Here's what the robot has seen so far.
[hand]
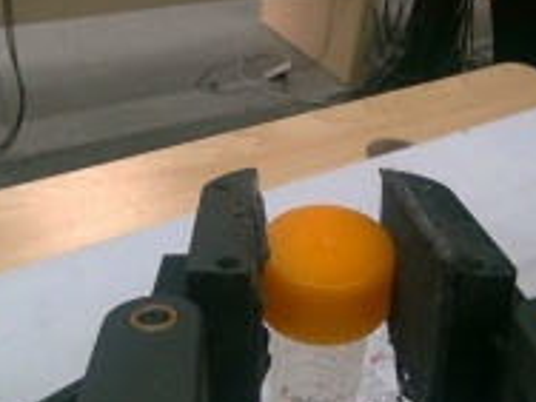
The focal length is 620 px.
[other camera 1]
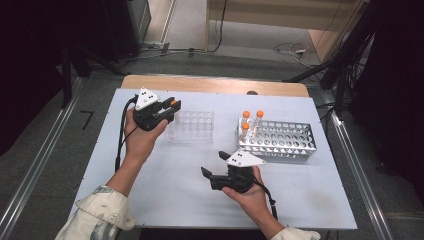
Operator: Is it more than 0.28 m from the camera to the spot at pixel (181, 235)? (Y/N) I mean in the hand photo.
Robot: Y
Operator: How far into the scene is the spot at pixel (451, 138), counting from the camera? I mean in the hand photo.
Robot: 0.49 m
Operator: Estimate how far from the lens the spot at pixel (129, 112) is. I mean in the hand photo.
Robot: 1.80 m
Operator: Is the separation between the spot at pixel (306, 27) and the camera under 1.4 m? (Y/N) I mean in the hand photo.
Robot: N
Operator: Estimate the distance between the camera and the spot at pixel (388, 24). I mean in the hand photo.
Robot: 1.88 m
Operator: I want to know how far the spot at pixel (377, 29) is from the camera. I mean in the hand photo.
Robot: 1.88 m
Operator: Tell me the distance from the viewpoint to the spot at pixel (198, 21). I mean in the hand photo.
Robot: 2.37 m
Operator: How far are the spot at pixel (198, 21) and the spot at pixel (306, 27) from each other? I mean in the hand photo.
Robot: 0.48 m
